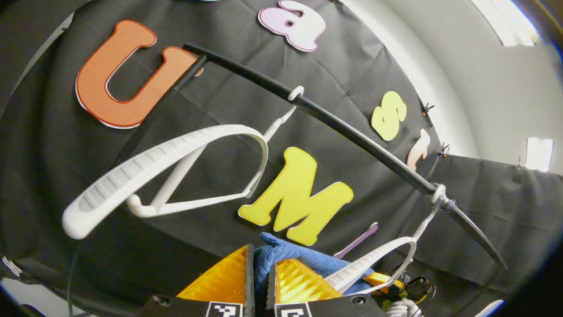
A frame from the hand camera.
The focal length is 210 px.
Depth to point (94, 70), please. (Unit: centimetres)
31.3
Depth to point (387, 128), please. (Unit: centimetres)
75.9
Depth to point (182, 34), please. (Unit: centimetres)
40.3
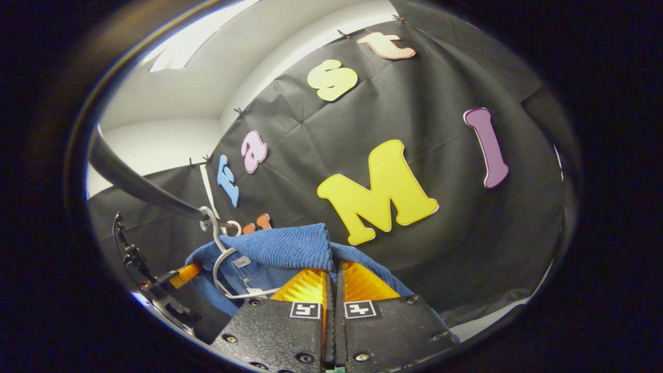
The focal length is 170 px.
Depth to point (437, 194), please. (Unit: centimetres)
44.8
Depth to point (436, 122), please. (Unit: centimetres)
42.7
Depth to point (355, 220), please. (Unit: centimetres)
56.8
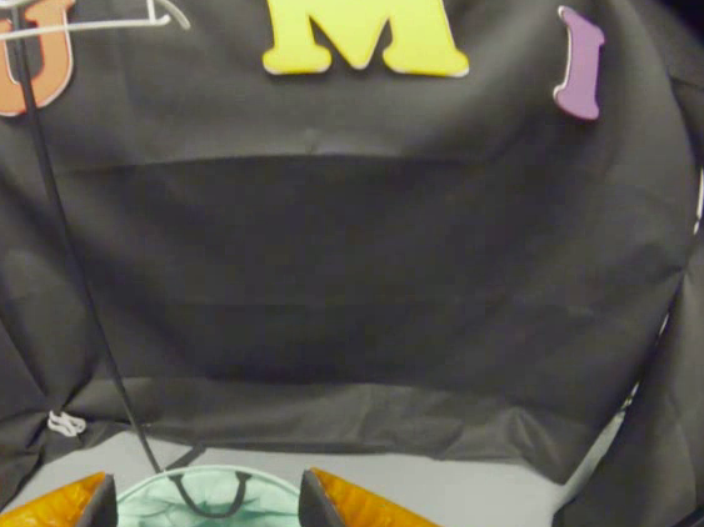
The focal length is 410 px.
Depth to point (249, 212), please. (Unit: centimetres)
60.1
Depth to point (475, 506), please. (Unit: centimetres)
51.3
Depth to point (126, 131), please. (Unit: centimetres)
51.5
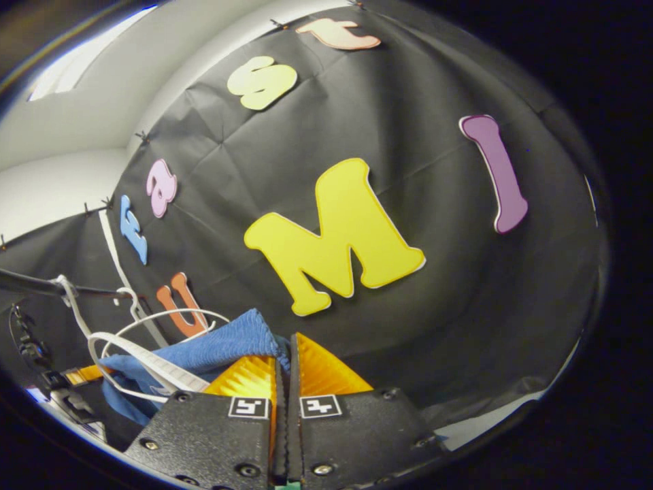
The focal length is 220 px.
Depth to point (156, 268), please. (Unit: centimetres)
70.7
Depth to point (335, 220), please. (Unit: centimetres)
46.0
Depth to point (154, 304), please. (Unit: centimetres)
76.3
